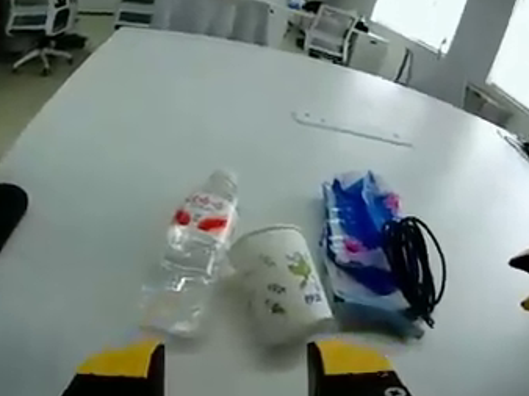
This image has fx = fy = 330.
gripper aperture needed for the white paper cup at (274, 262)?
About 0.055m
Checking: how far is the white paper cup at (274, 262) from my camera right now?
About 0.236m
